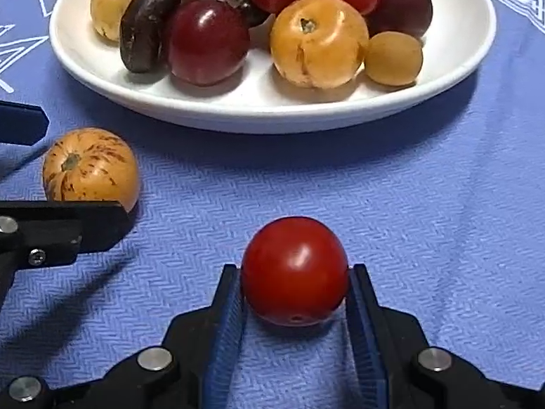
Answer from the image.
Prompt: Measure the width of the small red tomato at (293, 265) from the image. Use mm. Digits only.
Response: 29

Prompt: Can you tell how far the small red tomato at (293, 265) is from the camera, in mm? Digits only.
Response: 107

